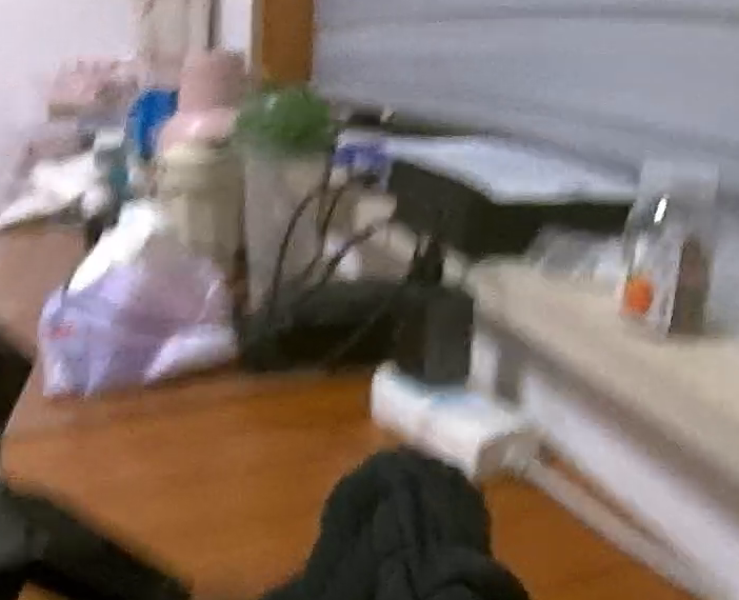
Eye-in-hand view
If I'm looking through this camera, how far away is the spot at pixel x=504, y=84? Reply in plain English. Estimated at 640 millimetres.
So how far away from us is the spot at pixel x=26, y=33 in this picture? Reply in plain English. Estimated at 1488 millimetres.
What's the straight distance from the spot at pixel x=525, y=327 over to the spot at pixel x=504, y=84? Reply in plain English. Approximately 278 millimetres.
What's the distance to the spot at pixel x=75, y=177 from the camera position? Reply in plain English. It's about 1277 millimetres away.
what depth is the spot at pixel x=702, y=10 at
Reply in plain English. Close to 431 millimetres.
